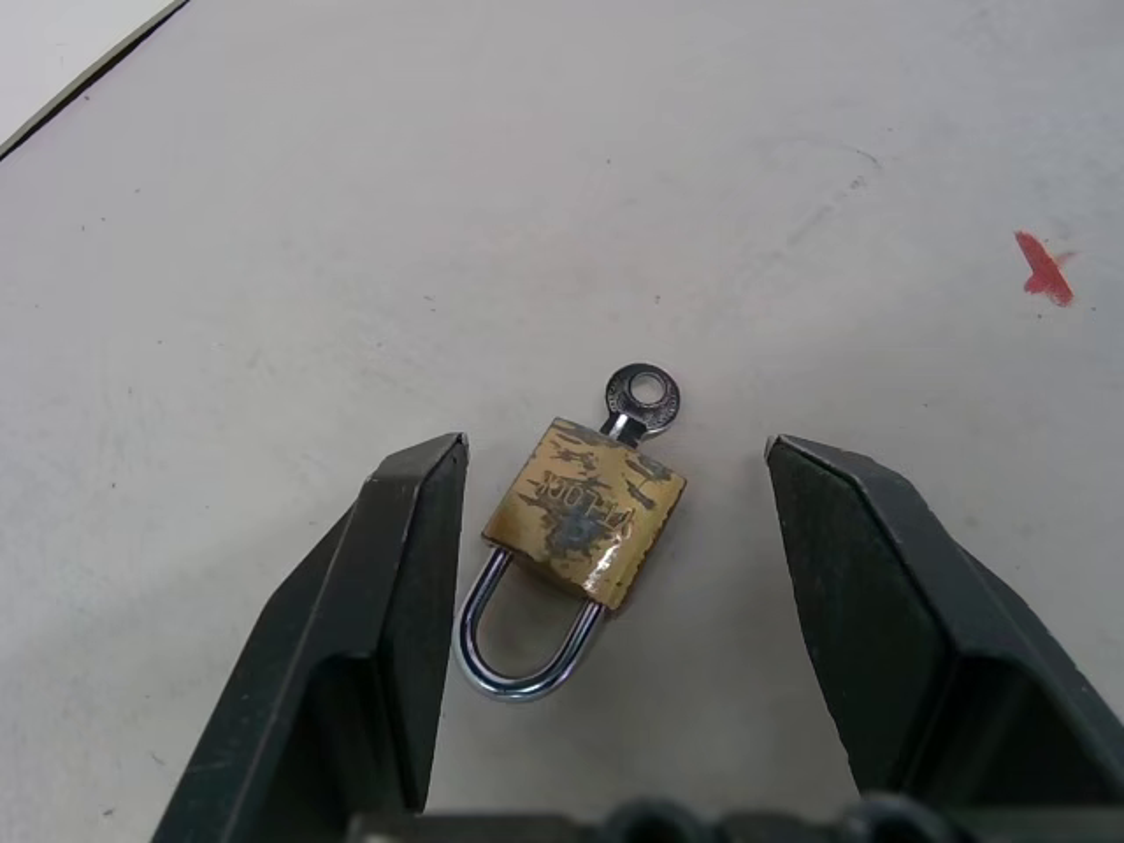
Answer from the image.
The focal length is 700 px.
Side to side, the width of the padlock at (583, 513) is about 0.9 inches.
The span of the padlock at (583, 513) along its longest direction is 2.3 inches.
